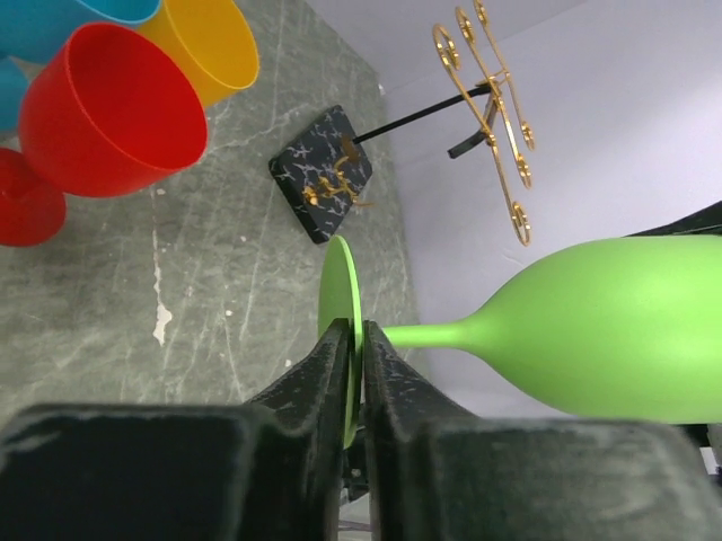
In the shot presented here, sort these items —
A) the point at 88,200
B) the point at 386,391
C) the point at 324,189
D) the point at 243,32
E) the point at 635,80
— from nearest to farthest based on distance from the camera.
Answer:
the point at 386,391 < the point at 243,32 < the point at 88,200 < the point at 324,189 < the point at 635,80

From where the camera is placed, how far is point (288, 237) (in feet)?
1.956

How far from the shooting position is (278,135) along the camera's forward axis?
62.7 cm

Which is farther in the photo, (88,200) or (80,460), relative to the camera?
(88,200)

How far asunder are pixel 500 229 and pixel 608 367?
0.767m

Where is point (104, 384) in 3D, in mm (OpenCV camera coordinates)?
(-204, 89, 348)

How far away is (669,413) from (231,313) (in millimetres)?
409

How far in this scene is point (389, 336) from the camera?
16.5 cm

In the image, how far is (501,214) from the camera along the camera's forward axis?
887 mm

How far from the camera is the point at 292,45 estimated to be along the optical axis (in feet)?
2.354

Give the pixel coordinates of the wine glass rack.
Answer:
[322, 169]

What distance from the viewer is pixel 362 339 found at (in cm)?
12.4

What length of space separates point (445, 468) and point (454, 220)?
937 millimetres

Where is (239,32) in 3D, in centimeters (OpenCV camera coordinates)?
(-9.3, -18.7, 33.8)

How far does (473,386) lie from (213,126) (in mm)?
678

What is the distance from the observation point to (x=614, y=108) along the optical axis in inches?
31.56

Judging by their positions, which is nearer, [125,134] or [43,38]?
[43,38]

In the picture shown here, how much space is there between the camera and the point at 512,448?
3.2 centimetres
